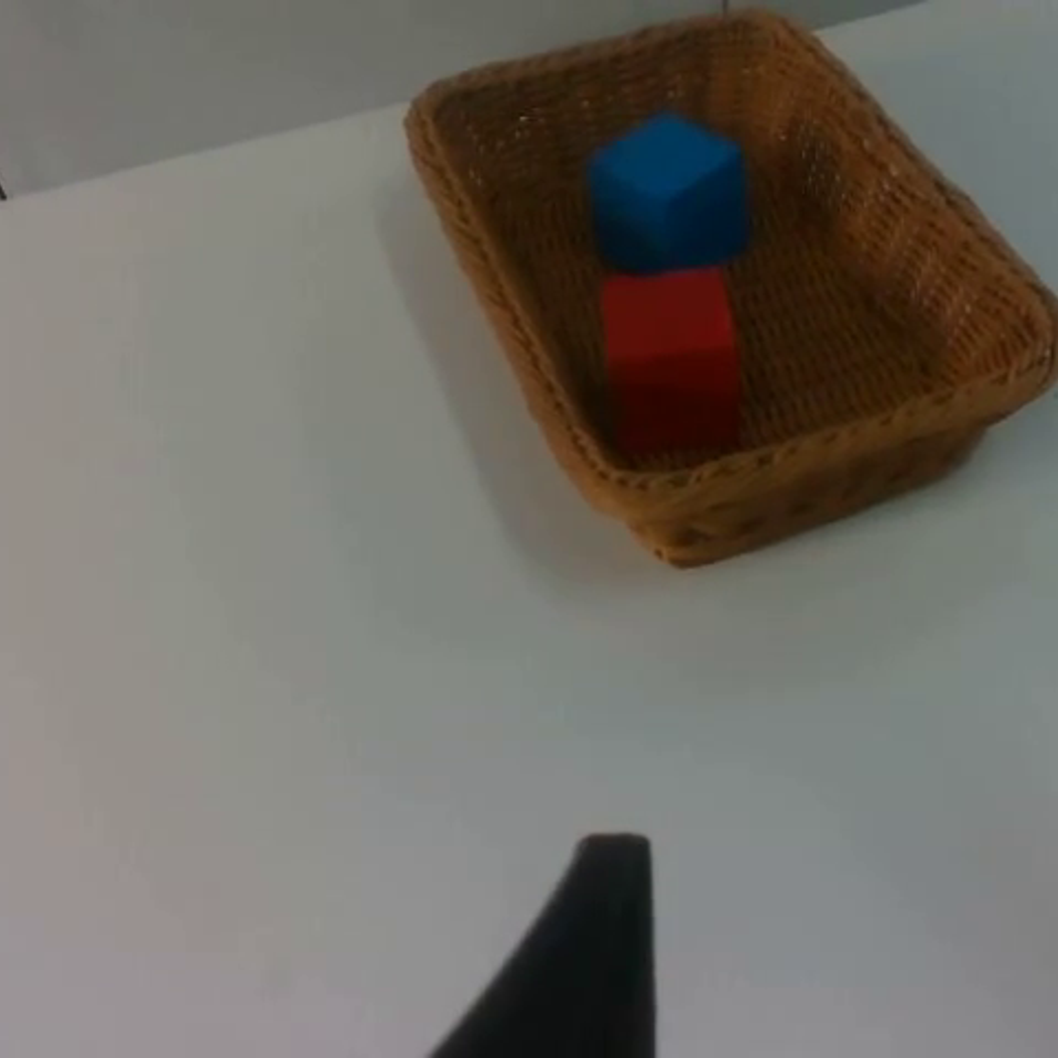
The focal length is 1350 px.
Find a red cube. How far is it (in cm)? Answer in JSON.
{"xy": [671, 340], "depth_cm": 50.8}
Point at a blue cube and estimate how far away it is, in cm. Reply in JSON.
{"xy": [671, 181], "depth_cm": 57.2}
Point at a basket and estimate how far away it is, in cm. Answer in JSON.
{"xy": [895, 329], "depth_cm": 58.0}
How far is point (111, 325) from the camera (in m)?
0.625
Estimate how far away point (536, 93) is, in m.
0.637
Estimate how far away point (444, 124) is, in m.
0.615
